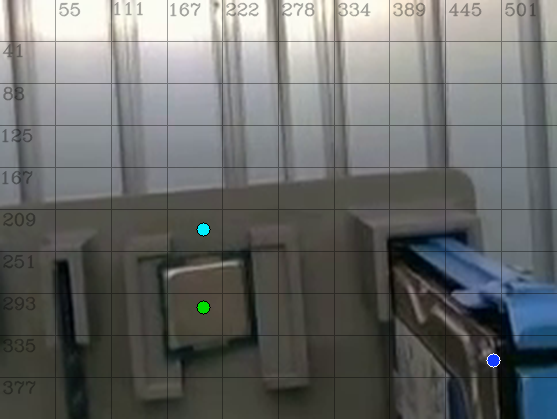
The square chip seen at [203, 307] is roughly 3cm across.
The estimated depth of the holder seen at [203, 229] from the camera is 35cm.
